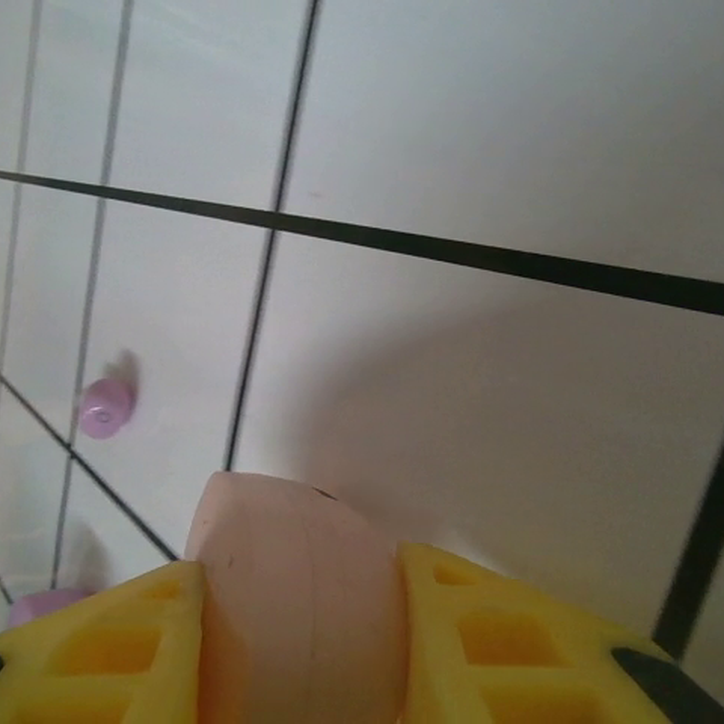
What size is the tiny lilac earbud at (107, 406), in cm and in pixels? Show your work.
Real span ≈ 2.0 cm
Edges: (107, 379), (107, 438)
Apparent span = 438 - 379 = 59 px
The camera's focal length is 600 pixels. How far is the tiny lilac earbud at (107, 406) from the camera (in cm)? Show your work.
Distance = focal length × real span / apparent span = 600 × 2.0 / 59 = 20.3 cm
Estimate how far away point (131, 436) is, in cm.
19.6
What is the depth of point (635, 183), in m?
0.083
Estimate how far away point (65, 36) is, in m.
0.244
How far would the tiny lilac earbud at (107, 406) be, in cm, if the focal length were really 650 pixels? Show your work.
Distance = focal length × real span / apparent span = 650 × 2.0 / 59 = 22.0 cm
